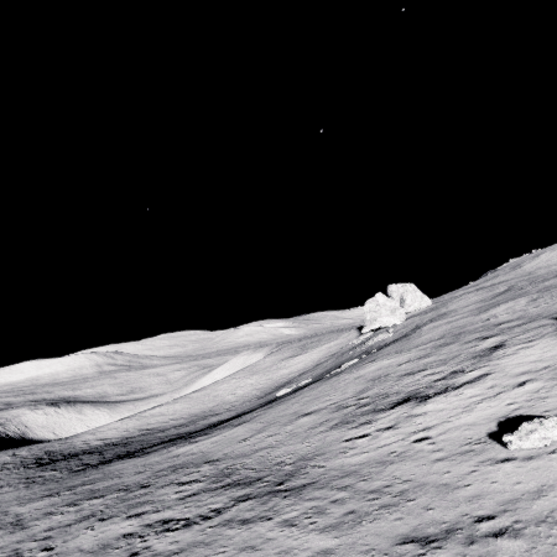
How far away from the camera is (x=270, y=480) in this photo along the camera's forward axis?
16.9 meters

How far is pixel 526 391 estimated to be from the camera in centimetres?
1627

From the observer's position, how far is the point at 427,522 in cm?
1028

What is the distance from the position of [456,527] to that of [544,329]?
19.0m

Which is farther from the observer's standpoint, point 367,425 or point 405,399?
point 405,399

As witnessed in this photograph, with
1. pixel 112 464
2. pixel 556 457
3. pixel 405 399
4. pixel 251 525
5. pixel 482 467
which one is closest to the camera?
pixel 556 457

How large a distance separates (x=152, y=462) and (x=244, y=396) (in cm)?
3191

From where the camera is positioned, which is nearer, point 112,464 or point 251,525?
point 251,525

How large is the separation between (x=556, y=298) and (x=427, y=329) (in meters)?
12.3

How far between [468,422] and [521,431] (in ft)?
10.4

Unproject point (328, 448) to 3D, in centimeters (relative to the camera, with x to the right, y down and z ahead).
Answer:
(245, 829, 1824)

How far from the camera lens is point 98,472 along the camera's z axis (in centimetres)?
3215

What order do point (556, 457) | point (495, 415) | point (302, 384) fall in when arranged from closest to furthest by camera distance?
point (556, 457) < point (495, 415) < point (302, 384)

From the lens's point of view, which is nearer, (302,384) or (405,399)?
(405,399)

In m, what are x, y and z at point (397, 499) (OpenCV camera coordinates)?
(3.86, 7.18, 11.95)

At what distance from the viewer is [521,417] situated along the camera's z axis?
46.8 ft

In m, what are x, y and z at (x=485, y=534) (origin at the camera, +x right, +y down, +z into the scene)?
(5.19, 6.43, 9.06)

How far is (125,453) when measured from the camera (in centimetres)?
3945

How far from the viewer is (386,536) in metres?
10.3

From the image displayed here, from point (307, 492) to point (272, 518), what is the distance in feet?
5.69

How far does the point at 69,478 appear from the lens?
108ft

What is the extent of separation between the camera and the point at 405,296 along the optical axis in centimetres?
7074

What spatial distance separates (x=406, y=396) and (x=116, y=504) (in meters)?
16.8
